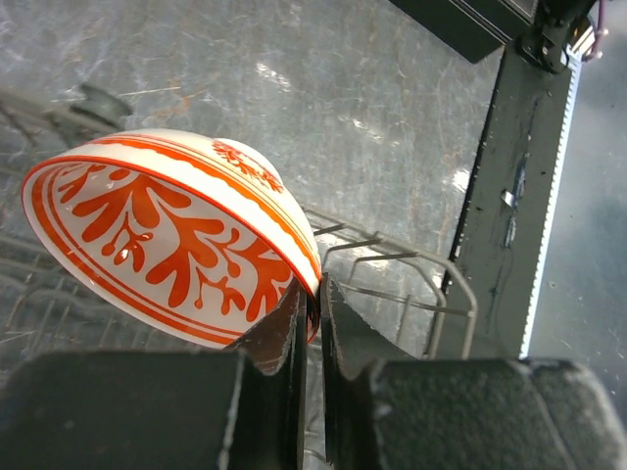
What's the length of the vector from the spot at 149,339 to the spot at 227,90, in cm? Round it. Return JSON.
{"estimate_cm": 22}
Depth check: is the spot at 369,258 in front of the spot at 149,339 from the camera's point of view? Return JSON.
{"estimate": false}
how far between the spot at 371,333 and the spot at 318,443
In cm, please. Round it. Return JSON.
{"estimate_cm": 3}
Tell me if the spot at 371,333 is nearer to the camera than 20 cm. Return JSON.
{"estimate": true}
Give me the direct distance from the spot at 541,94 to the spot at 498,126. In cm, please. Round it. Return JSON.
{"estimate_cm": 10}
In terms of distance to the camera, which is greater: the spot at 227,90 or the spot at 498,126? Return JSON.
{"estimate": "spot at 498,126"}
